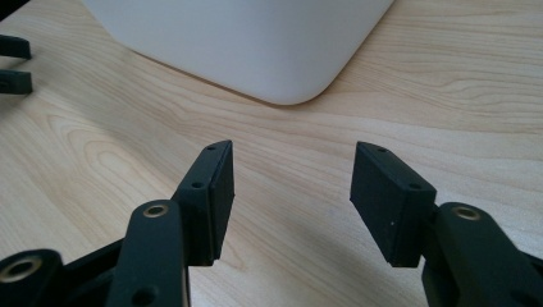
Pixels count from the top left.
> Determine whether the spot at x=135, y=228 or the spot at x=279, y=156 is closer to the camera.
The spot at x=135, y=228
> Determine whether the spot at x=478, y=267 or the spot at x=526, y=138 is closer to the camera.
The spot at x=478, y=267
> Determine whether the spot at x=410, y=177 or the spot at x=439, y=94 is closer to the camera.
The spot at x=410, y=177
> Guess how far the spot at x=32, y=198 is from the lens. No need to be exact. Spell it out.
Twenty-one centimetres
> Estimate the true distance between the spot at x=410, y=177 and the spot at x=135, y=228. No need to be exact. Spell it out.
Seven centimetres
